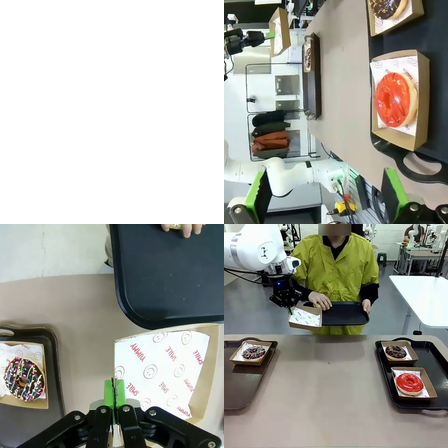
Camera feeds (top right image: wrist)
Looking at this photo, is the spot at pixel (292,95) or the spot at pixel (394,57) farther from where the picture was taken?

The spot at pixel (292,95).

Given the spot at pixel (447,159) and the red donut seen at (395,100), return the one farther from the camera.

The red donut seen at (395,100).

Which is the more distant of the spot at pixel (401,144) and the spot at pixel (310,147)?

The spot at pixel (310,147).

From where the camera stands, is the spot at pixel (283,43) or the spot at pixel (304,118) closer?

The spot at pixel (283,43).

